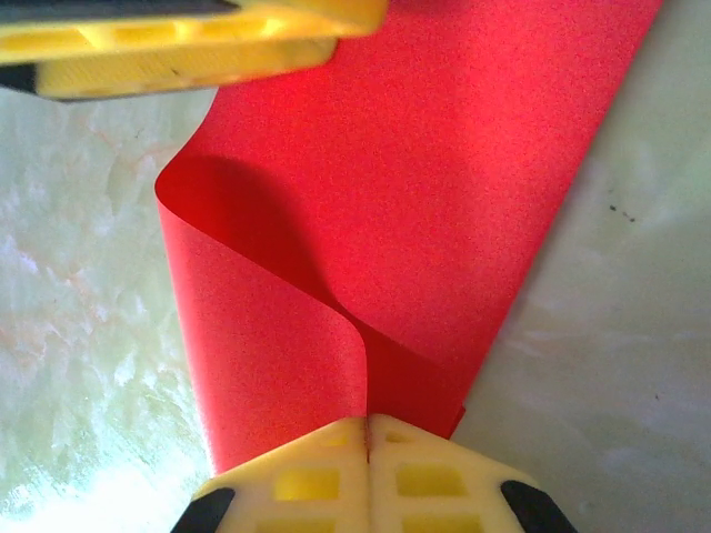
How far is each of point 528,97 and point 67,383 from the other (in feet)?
0.618

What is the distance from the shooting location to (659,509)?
69mm

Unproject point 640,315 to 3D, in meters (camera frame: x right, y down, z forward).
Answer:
(0.046, 0.008, 0.070)

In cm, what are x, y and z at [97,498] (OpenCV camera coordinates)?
(-9.6, 8.5, 15.7)

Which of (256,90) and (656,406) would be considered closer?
(656,406)

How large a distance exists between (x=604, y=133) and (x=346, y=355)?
0.067 metres

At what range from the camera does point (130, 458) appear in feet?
0.480

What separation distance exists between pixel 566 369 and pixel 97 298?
0.512 ft

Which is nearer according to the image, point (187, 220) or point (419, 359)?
point (419, 359)

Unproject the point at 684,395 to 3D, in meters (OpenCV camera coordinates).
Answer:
(0.051, 0.020, 0.067)

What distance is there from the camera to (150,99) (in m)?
0.142

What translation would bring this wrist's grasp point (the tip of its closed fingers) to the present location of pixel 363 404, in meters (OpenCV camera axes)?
(-0.001, -0.006, 0.002)

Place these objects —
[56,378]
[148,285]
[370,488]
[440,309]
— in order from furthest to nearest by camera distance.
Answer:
[56,378] > [148,285] > [440,309] > [370,488]

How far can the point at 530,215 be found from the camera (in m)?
0.078

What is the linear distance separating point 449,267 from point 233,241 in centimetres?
6.0

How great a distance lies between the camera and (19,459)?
191mm

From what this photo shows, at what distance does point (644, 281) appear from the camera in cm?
7.0

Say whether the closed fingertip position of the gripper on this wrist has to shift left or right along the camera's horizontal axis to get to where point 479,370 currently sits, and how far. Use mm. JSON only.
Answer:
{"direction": "right", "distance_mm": 22}

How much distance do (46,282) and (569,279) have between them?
0.647 feet

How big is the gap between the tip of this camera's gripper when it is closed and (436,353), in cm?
2.4

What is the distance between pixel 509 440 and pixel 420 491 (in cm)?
2.0

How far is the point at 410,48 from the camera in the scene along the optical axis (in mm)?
88

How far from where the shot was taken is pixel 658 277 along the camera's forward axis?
69 mm

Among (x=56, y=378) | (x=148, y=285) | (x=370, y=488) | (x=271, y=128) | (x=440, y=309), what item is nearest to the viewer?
(x=370, y=488)

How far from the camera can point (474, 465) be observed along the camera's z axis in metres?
0.068

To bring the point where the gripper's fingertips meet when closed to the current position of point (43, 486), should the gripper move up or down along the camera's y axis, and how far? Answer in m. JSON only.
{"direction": "down", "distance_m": 0.055}

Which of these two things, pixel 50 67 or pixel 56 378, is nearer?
pixel 50 67
